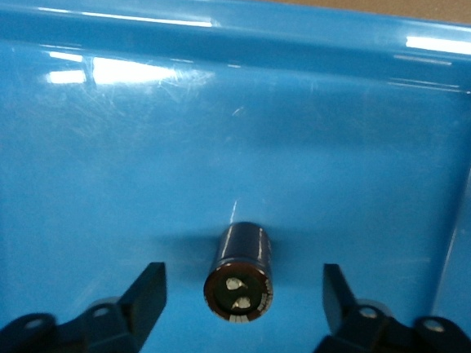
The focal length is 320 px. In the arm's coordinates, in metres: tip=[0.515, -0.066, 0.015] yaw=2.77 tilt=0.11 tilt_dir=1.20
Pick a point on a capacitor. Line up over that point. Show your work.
Capacitor: pixel (238, 284)
Where the gripper would land: (243, 286)
Gap right in the image: about 0.001 m
Gap up in the image: about 0.017 m
Image right, in the arm's axes = (cos(yaw), sin(yaw)) = (cos(2.77), sin(2.77)) = (-0.932, 0.363)
Image up, in the arm's axes = (-sin(yaw), cos(yaw)) = (-0.363, -0.932)
Move = gap right * image right + gap up * image up = 0.001 * (-0.932, 0.363) + 0.017 * (-0.363, -0.932) = (-0.007, -0.015) m
New position = tip + move = (0.515, -0.066) + (-0.007, -0.015) = (0.508, -0.081) m
Length of the move = sqrt((-0.007)^2 + (-0.015)^2) = 0.017 m
Lined up before the move (within 0.02 m)? 0.017 < 0.02, so yes
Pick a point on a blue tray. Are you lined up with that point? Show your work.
Blue tray: pixel (167, 117)
Where the gripper would land: (243, 286)
Gap right in the image: about -0.037 m
Gap up in the image: about 0.086 m
Image right, in the arm's axes = (cos(yaw), sin(yaw)) = (cos(2.77), sin(2.77)) = (-0.932, 0.363)
Image up, in the arm's axes = (-sin(yaw), cos(yaw)) = (-0.363, -0.932)
Move = gap right * image right + gap up * image up = -0.037 * (-0.932, 0.363) + 0.086 * (-0.363, -0.932) = (0.003, -0.094) m
New position = tip + move = (0.515, -0.066) + (0.003, -0.094) = (0.518, -0.160) m
Length of the move = sqrt(0.003^2 + (-0.094)^2) = 0.094 m
Lined up (within 0.02 m)? 0.094 >= 0.02, so no
